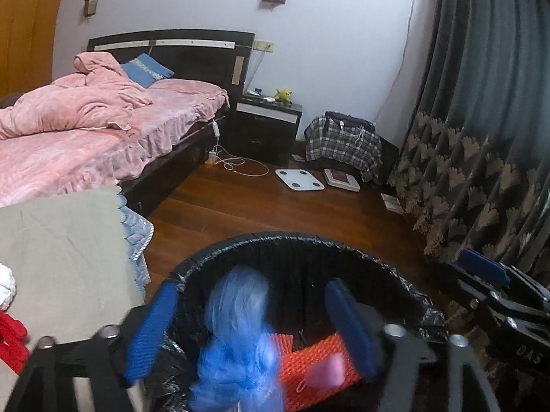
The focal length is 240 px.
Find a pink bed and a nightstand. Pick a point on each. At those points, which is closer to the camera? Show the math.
Pink bed: at (52, 145), depth ≈ 62.1 cm
Nightstand: at (267, 125), depth ≈ 169.9 cm
Depths: 62.1 < 169.9
Closer to the camera: pink bed
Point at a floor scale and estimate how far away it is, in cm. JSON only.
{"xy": [299, 179], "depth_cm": 170.1}
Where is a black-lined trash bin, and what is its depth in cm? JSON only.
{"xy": [291, 238], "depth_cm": 33.8}
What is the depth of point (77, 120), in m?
0.736
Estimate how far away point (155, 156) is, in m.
1.042
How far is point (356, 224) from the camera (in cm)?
138.9
